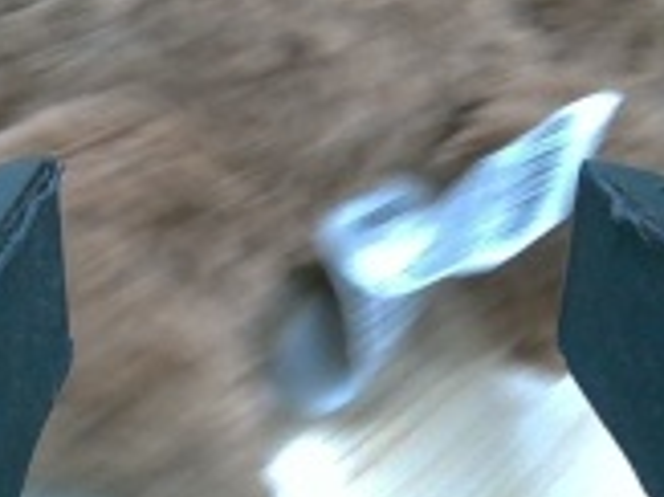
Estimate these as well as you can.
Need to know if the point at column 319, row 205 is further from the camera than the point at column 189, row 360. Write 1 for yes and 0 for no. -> 1
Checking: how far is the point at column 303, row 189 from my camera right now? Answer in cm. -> 21.4 cm
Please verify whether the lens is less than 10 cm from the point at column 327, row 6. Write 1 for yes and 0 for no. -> 0
